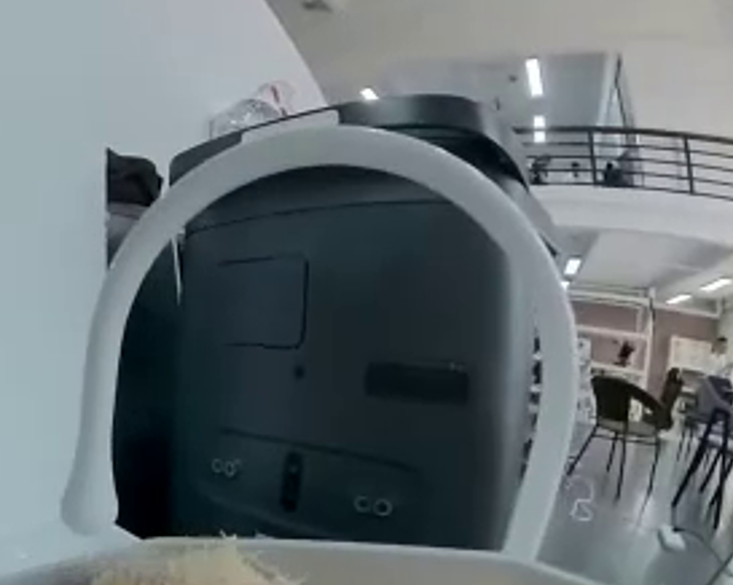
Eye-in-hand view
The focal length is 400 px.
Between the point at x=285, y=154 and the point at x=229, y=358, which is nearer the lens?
the point at x=285, y=154

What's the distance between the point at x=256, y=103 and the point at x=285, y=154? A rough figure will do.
52 centimeters

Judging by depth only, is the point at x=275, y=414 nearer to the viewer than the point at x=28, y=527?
no

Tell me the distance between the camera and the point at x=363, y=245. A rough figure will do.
55 centimeters

